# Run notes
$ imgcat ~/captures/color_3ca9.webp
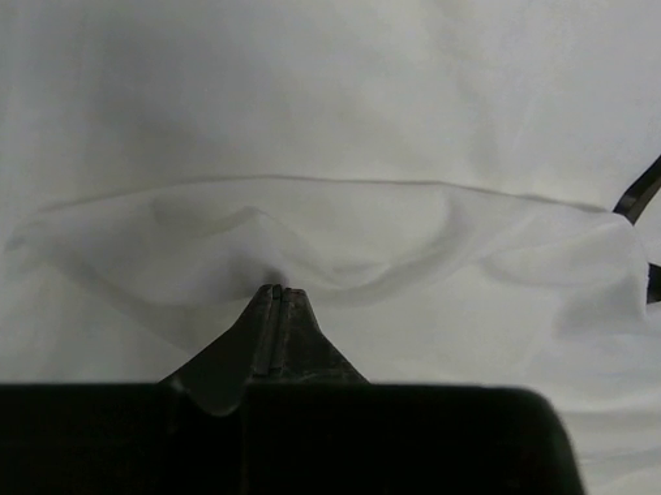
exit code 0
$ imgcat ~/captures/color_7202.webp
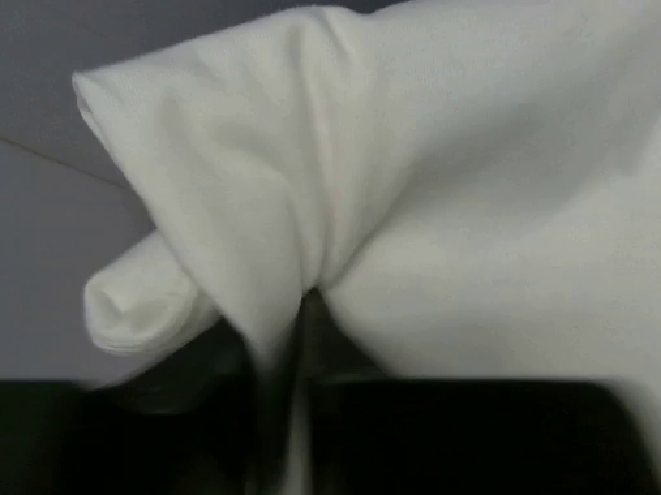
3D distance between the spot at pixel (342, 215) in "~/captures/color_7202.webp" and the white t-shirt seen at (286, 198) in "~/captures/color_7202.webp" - 16 mm
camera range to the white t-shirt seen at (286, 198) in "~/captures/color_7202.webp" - 111 mm
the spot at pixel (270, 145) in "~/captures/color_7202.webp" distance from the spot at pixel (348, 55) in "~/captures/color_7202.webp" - 27 mm
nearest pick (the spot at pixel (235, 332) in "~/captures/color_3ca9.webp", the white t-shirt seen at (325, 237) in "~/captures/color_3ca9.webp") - the spot at pixel (235, 332) in "~/captures/color_3ca9.webp"
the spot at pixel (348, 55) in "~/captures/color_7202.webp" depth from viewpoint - 113 mm
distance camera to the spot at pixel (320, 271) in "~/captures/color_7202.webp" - 124 mm
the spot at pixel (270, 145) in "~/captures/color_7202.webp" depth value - 108 mm
